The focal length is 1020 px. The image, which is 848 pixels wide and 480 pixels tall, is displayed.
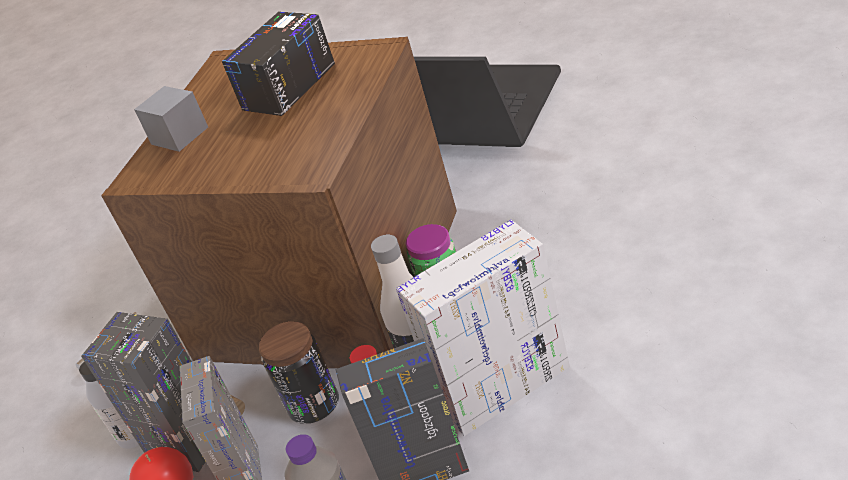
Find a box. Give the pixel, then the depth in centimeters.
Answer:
[217, 423], 110.0 centimeters

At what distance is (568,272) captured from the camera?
4.471ft

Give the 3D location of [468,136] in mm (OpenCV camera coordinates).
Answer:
(71, -164, 1622)

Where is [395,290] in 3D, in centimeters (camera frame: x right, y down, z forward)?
(-3.2, 5.7, 115.0)

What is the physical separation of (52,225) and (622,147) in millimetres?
973

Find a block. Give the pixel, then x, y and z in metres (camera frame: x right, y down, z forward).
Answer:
(171, 118), at (-0.307, -0.148, 1.240)

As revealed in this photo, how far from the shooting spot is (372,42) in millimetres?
1357

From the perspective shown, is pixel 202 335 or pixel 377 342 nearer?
pixel 377 342

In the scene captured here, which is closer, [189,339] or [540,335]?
[540,335]

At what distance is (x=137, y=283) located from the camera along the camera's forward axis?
1575mm

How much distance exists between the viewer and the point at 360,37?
202.0cm

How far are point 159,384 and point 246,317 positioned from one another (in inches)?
6.74

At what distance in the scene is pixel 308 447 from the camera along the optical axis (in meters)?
1.065

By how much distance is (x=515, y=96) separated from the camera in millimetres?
1700

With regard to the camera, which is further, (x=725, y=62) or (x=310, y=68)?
(x=725, y=62)

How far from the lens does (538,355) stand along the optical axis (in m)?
1.195

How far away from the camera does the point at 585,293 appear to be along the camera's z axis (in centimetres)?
132.5

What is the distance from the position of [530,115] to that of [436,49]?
340 millimetres

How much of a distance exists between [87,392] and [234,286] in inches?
8.70
